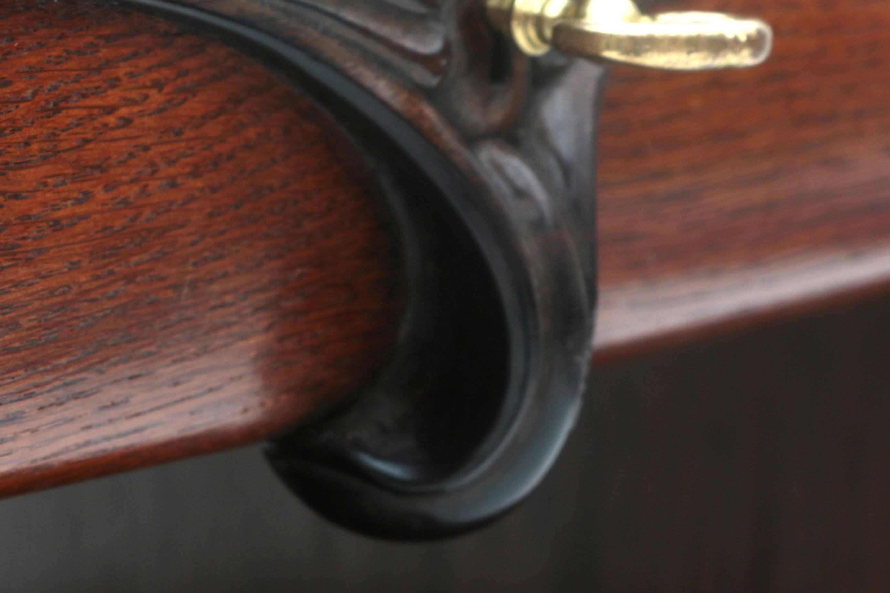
How far away does the gold metal hardware located at (626, 31) sit from the point where this was shot?
Roughly 29.3 centimeters

